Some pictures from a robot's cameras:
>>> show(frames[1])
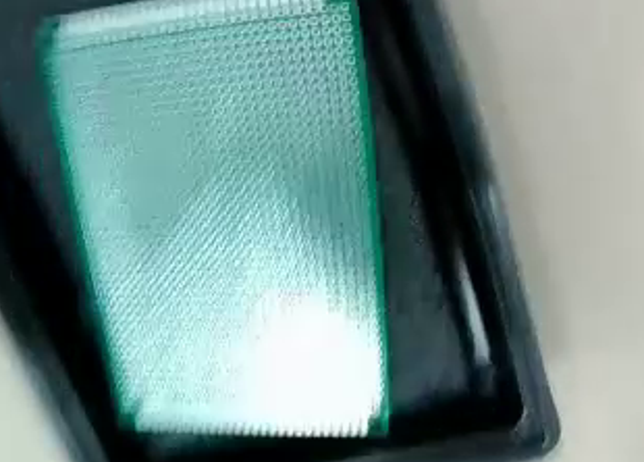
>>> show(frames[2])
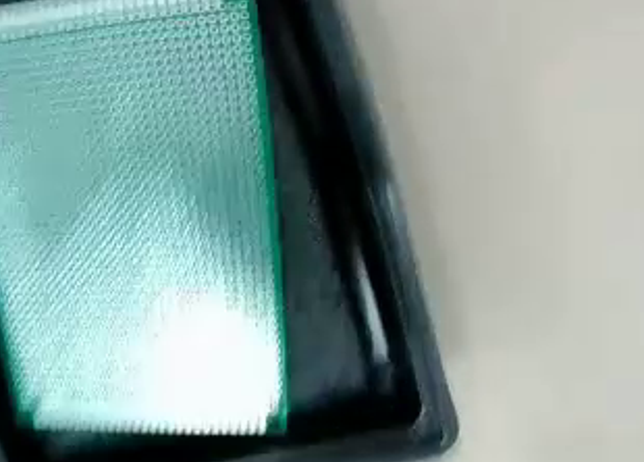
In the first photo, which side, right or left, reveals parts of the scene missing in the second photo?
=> left
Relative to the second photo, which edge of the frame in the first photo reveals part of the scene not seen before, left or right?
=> left
